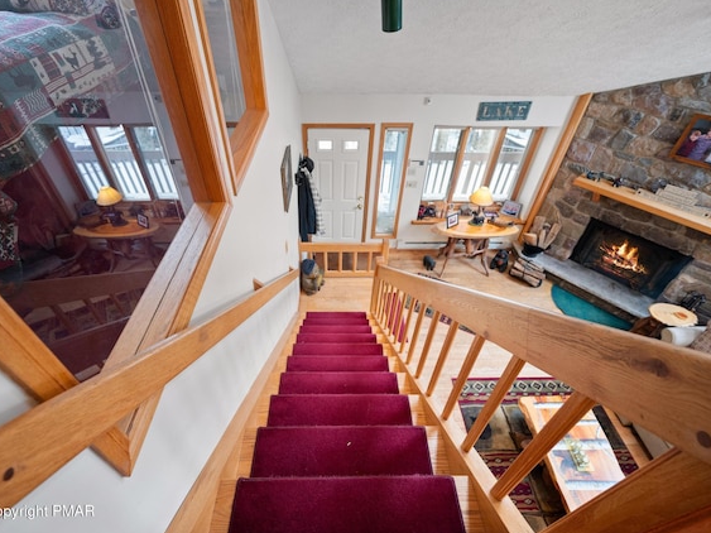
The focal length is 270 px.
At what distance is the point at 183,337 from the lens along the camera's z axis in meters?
0.61

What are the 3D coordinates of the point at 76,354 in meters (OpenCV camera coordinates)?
(-0.74, 0.23, 0.67)

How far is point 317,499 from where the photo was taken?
84 cm

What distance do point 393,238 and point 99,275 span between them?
398 cm

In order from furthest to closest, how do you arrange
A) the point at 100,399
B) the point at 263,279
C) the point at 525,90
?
1. the point at 525,90
2. the point at 263,279
3. the point at 100,399

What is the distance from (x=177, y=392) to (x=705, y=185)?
4785 mm

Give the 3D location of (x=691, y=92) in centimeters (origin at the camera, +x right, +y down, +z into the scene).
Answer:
(329, -172, 294)

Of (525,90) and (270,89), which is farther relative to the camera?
(525,90)

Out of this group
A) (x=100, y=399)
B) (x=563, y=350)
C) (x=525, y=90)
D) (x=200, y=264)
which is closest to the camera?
(x=100, y=399)

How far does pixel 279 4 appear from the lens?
5.61 ft

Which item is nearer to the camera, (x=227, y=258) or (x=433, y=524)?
(x=433, y=524)

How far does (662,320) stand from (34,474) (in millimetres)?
4297

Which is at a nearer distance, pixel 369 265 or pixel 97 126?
pixel 97 126

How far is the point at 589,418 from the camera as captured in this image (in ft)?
7.24

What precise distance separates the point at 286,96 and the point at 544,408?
334cm

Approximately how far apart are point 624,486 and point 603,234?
4397 millimetres

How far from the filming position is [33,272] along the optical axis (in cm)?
66

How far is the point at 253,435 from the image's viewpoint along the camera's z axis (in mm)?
1106

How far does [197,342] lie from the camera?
2.19ft

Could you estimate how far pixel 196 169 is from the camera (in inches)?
35.5

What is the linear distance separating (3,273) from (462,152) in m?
4.58

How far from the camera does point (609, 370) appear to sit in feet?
1.61

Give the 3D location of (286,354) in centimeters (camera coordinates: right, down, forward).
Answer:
(-56, 68, 208)
